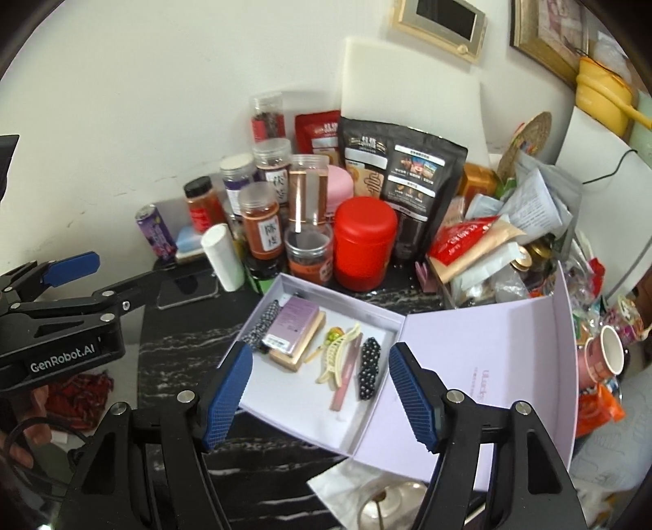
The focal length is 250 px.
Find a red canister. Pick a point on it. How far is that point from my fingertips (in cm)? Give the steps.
Where the fingertips would meet: at (323, 347), depth ≈ 12.9 cm
Red canister: at (365, 243), depth ≈ 36.5 cm
Forward = object depth - fingertip depth = 36.5 - 12.9 = 23.6 cm
Right of the fingertips ≈ 6.4 cm
Down from the fingertips ≈ -8.8 cm
Straight-line distance = sqrt(forward^2 + right^2 + down^2) = sqrt(23.6^2 + 6.4^2 + (-8.8)^2) = 26.0 cm
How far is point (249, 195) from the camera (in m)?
0.338
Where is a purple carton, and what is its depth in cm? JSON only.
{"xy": [290, 326], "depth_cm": 35.7}
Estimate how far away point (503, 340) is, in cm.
22.4
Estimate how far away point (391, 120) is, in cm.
40.4
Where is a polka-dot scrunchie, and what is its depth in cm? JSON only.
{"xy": [369, 367], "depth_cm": 34.6}
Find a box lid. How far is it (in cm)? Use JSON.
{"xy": [489, 359], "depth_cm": 22.1}
